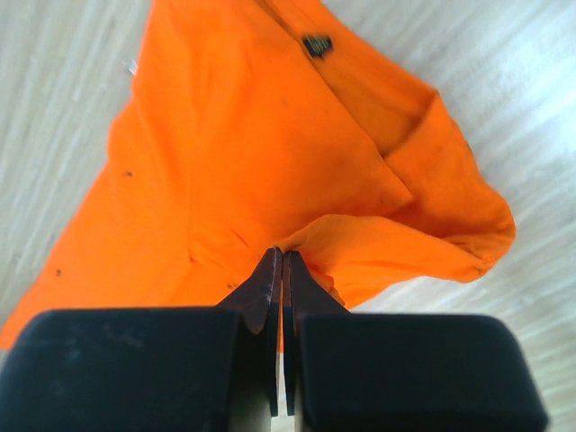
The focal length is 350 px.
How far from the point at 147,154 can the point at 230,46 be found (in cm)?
11.0

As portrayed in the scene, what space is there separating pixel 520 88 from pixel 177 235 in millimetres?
264

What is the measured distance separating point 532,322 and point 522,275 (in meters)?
0.036

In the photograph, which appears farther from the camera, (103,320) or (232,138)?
(232,138)

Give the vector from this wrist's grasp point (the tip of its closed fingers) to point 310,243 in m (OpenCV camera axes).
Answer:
(0.012, -0.005, 0.014)

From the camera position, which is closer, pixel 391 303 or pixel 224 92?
pixel 224 92

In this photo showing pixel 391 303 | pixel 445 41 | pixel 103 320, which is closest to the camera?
pixel 103 320

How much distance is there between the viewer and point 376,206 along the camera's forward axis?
23.1cm

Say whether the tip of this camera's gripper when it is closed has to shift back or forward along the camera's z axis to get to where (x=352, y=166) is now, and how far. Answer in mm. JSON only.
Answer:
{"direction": "forward", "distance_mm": 81}

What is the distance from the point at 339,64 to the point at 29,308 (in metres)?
0.474

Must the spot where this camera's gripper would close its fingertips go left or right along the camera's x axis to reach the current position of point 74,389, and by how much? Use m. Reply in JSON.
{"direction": "left", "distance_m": 0.016}

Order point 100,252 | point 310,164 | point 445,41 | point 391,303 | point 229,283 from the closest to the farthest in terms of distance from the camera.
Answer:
point 445,41, point 310,164, point 391,303, point 229,283, point 100,252

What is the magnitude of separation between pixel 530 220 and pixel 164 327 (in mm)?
240

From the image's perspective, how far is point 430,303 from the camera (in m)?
0.254

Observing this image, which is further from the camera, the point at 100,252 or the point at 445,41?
the point at 100,252

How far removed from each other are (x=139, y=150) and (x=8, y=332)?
409 mm

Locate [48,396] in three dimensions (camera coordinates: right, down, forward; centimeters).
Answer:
(-2.0, 1.5, 2.9)

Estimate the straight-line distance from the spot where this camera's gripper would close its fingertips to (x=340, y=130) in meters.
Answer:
0.112

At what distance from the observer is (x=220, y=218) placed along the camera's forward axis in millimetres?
279

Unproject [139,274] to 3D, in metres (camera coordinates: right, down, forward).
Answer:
(-0.148, 0.057, 0.345)

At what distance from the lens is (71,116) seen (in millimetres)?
313

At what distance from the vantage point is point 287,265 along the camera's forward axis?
12.1 cm

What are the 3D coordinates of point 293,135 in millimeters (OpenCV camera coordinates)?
(3, -54, 238)

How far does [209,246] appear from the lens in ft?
0.958

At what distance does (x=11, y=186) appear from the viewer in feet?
1.241

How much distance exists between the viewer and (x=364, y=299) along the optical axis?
0.252 m

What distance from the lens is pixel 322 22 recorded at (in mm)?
210
